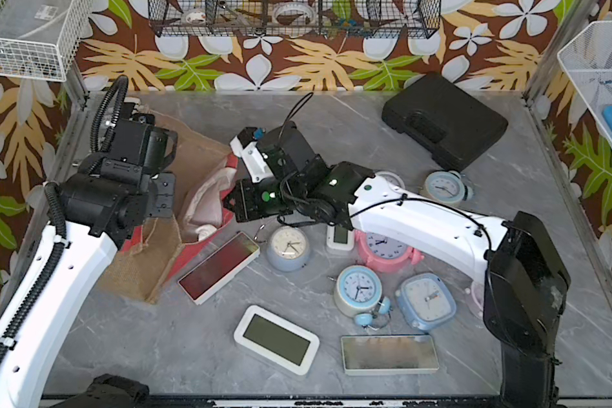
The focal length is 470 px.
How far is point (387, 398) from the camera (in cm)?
79.7
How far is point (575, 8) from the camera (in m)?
1.050
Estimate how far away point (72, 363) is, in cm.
81.6
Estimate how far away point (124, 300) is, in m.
0.887
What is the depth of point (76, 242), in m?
0.467
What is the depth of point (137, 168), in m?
0.549
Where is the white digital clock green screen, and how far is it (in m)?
(283, 343), 0.799 m
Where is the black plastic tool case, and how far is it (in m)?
(449, 124), 1.090 m
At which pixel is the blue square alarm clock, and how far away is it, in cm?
(426, 303), 85.7 cm
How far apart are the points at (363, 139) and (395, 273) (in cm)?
34.5
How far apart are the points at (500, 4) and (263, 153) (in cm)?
73.4
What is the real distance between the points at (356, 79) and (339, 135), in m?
0.186
